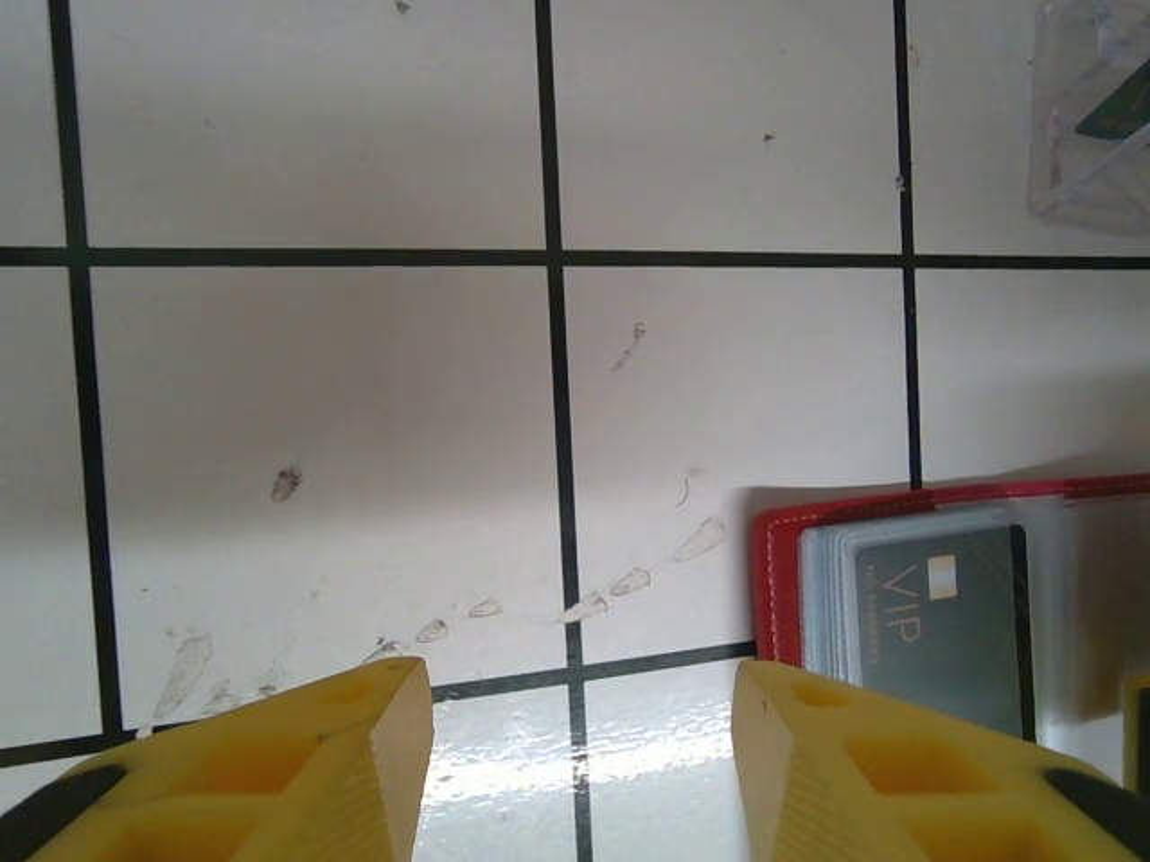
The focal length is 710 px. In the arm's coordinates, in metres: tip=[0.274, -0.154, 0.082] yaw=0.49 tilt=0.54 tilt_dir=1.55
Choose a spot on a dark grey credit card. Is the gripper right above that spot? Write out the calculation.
Dark grey credit card: at (944, 602)
Going straight down, the gripper lands at: (488, 582)
Error right in the image ~ 0.118 m
Error up in the image ~ -0.008 m
Image right, in the arm's axes = (cos(yaw), sin(yaw)) = (cos(0.49), sin(0.49)) = (0.882, 0.471)
Image up, in the arm's axes = (-sin(yaw), cos(yaw)) = (-0.471, 0.882)
Move = error right * image right + error up * image up = 0.118 * (0.882, 0.471) + (-0.008) * (-0.471, 0.882) = (0.108, 0.049) m
New position = tip + move = (0.274, -0.154) + (0.108, 0.049) = (0.382, -0.105) m
Length of the move = sqrt(0.108**2 + 0.049**2) = 0.119 m
Lined up (within 0.02 m)? 0.119 >= 0.02, so no
